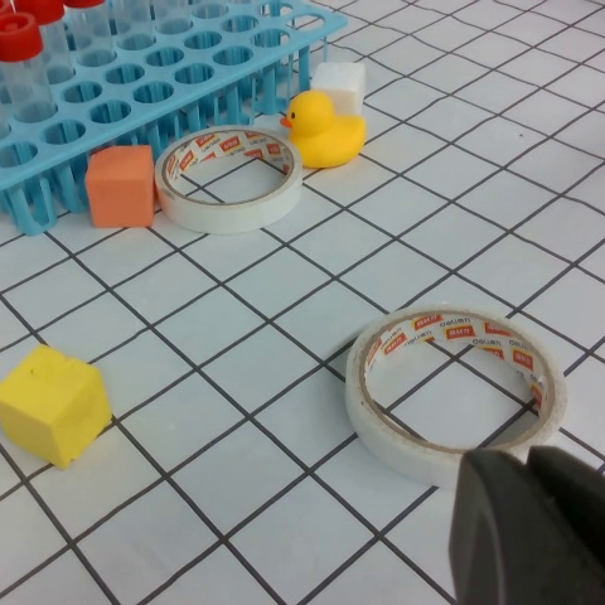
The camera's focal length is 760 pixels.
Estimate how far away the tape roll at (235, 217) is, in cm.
45.8
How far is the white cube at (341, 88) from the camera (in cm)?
50.2
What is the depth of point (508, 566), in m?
0.083
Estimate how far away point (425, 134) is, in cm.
51.3
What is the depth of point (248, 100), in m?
0.538
